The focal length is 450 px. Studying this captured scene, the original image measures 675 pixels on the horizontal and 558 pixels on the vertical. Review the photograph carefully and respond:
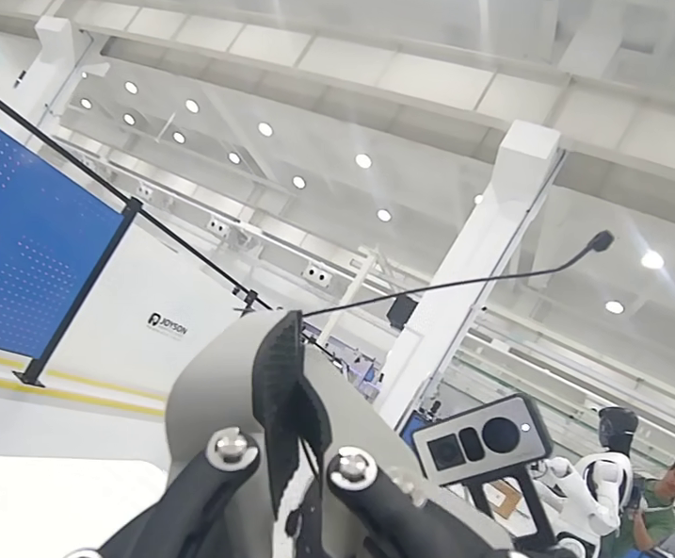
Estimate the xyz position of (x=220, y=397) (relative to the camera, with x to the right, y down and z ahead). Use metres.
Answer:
(-0.028, 0.028, 0.104)

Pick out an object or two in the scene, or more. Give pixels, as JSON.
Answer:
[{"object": "held zip tie", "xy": [603, 237]}]

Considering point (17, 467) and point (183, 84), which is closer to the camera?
point (17, 467)

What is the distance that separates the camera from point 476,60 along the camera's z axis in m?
5.242

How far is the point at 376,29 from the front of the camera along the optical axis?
18.779 ft

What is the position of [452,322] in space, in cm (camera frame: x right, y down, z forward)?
(111.3, 43.3, 448.6)

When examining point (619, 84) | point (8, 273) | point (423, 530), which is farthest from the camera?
point (619, 84)

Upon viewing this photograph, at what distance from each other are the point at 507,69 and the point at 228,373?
5691 millimetres

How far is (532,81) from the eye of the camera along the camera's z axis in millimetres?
4868

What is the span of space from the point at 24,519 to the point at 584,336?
283.50 inches

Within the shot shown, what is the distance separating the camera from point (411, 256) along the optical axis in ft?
23.712

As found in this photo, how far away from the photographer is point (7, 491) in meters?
0.445

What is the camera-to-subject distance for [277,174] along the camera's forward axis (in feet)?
24.319

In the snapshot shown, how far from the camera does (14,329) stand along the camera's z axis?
1960mm

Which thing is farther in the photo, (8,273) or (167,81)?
(167,81)

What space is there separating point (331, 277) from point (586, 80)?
369.7 cm

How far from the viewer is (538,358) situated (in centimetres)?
650.9

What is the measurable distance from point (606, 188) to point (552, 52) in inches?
58.48
